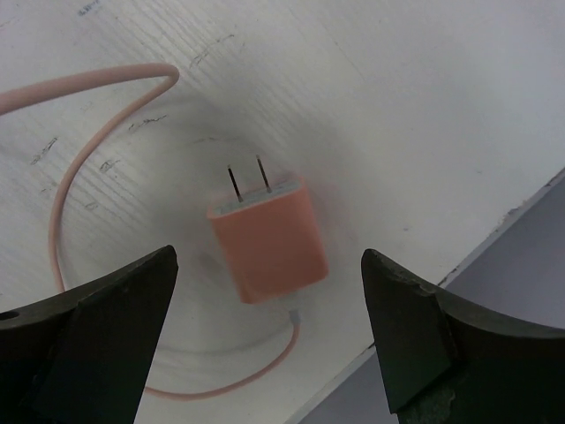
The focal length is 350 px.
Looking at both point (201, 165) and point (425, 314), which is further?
point (201, 165)

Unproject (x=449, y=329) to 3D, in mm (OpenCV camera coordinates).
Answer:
(35, 24, 72)

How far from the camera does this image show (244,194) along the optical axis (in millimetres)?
159

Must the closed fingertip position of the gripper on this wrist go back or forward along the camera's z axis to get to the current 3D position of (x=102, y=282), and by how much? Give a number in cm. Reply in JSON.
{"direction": "back", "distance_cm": 4.9}

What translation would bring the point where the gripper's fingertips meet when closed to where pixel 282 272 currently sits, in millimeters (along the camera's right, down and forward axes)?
(6, 7, -2)

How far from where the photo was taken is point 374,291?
129 millimetres

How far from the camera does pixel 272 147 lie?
0.15 m

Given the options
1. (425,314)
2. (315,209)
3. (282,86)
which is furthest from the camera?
(315,209)

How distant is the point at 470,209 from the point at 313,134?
9.6 centimetres

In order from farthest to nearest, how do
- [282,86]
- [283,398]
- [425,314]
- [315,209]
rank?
1. [283,398]
2. [315,209]
3. [282,86]
4. [425,314]

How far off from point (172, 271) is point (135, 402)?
50mm

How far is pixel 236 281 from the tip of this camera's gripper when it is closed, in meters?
0.02

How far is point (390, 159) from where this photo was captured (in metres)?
0.17

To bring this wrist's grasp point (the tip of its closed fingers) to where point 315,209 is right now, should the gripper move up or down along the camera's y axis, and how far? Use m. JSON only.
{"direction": "up", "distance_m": 0.020}

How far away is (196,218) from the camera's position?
160mm

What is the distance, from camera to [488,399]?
62 mm

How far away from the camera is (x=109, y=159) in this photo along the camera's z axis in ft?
0.48

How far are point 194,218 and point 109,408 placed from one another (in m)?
0.09

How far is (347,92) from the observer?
0.15m

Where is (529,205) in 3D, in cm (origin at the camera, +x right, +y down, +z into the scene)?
(13.7, -0.7, 19.0)

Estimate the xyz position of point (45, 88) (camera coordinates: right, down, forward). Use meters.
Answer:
(-0.093, -0.050, 0.133)

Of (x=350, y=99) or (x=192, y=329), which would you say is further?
(x=192, y=329)

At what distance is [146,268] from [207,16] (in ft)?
0.33

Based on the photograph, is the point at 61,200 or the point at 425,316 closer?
the point at 425,316

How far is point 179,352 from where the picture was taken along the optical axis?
18.2 cm

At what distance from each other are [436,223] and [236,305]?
0.11 m
